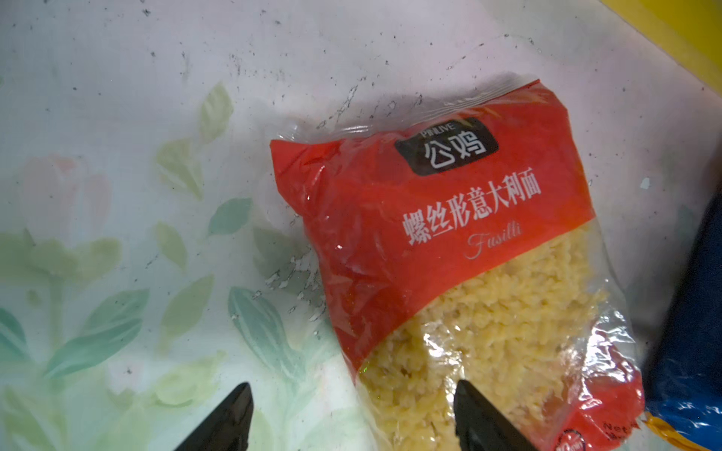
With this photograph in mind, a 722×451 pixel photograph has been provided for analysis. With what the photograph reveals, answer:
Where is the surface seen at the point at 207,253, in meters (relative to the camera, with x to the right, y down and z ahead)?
(-0.080, 0.004, 0.140)

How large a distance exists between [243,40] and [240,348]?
0.162 meters

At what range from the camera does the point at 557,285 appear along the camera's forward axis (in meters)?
0.132

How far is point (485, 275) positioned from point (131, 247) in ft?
0.586

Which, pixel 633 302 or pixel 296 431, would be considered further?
pixel 633 302

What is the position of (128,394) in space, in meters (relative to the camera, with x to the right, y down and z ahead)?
(-0.118, 0.073, 0.133)

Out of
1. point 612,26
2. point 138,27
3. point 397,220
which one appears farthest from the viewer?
point 612,26

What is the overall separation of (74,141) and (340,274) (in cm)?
14.6

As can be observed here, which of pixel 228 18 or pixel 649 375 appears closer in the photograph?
pixel 228 18

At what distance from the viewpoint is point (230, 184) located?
14.1 cm

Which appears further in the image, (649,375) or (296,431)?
(649,375)

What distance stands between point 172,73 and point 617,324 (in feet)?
0.910

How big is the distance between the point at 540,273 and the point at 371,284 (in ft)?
0.295

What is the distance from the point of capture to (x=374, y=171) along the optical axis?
0.371 ft

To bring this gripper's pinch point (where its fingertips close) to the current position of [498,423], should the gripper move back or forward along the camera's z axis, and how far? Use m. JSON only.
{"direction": "back", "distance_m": 0.024}

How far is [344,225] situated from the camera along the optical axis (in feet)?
0.373

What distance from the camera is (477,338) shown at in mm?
119

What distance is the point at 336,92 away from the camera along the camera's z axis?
6.03 inches

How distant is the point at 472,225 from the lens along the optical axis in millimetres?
114

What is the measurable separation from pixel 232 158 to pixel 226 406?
115 mm

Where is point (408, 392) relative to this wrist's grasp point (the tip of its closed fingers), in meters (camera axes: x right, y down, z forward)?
(0.026, 0.009, 0.017)

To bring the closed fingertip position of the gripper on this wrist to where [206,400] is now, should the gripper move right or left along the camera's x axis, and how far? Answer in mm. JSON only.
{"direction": "left", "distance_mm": 80}

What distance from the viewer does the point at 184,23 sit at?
13.5 centimetres

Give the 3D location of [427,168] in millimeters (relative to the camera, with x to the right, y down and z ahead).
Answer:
(35, -33, 115)

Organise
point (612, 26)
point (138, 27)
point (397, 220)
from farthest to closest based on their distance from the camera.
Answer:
point (612, 26) → point (138, 27) → point (397, 220)

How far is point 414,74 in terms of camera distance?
164 millimetres

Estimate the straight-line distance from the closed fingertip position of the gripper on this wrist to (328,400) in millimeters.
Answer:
74
